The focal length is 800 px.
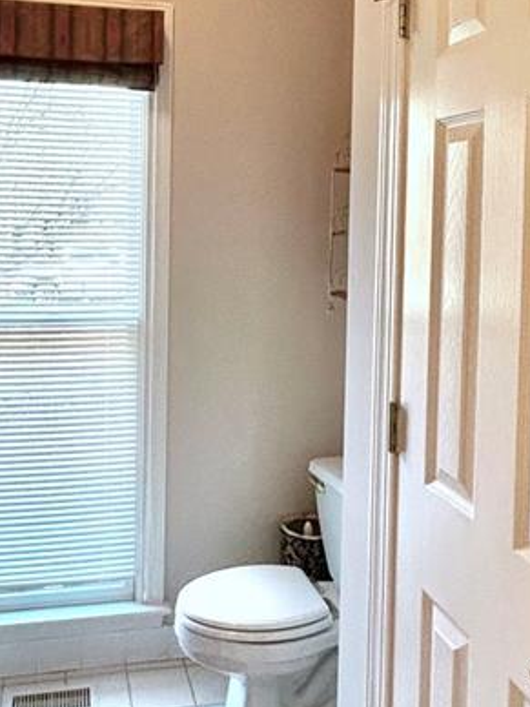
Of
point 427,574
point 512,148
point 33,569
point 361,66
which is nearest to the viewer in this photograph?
point 512,148

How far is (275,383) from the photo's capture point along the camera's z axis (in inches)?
109

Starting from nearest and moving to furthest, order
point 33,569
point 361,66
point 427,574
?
point 427,574
point 361,66
point 33,569

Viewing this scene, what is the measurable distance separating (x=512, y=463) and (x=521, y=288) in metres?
0.22

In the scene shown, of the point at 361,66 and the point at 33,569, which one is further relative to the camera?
the point at 33,569

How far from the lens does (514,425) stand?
1.05 metres

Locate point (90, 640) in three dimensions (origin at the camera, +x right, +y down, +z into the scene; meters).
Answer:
(-0.59, 0.97, 2.58)

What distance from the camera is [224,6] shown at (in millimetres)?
2669

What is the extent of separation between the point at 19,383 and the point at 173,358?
0.52 m

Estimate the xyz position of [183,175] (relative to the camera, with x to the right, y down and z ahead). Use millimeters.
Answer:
(-272, -570, 2636)

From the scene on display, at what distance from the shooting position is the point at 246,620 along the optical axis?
2011 millimetres

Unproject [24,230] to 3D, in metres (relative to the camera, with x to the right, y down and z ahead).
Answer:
(-0.77, -0.39, 2.53)

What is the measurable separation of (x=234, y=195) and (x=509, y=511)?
184cm

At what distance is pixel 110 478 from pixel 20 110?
3.97ft

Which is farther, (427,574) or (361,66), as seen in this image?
(361,66)

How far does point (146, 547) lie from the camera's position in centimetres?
266

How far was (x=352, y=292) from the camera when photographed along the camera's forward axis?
1.64m

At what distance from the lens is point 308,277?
2.80 metres

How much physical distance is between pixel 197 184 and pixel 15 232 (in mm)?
609

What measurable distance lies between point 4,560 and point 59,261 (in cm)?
100

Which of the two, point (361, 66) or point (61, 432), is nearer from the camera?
point (361, 66)

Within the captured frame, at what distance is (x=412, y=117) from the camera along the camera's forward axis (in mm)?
1395

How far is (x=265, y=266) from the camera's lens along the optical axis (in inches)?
108
